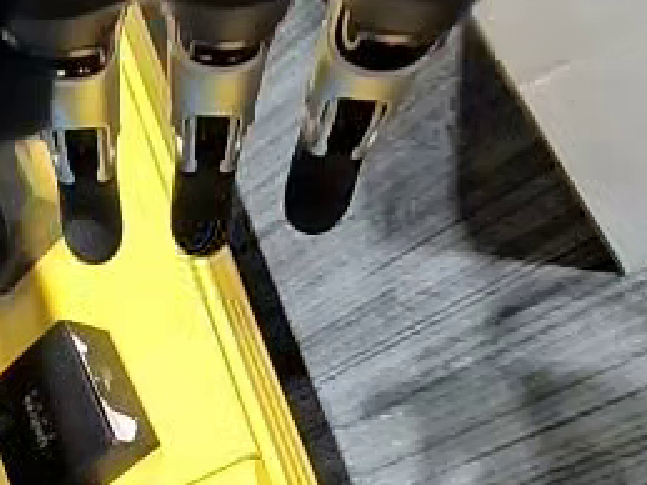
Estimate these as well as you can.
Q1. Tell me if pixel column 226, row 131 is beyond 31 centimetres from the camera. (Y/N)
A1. N

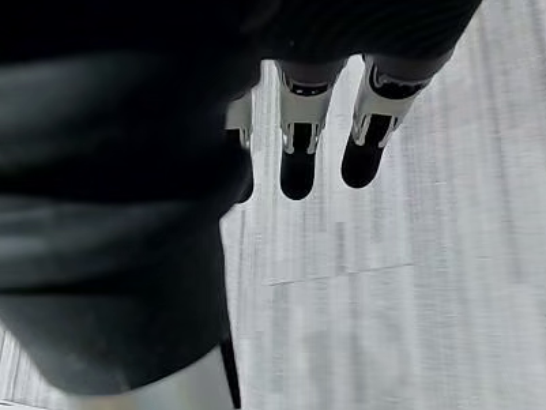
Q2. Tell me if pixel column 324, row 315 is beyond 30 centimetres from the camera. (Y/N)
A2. Y

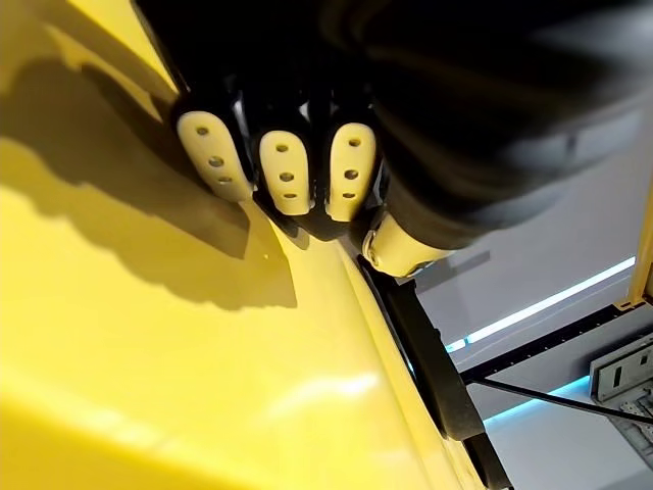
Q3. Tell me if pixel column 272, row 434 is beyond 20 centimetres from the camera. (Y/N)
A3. N

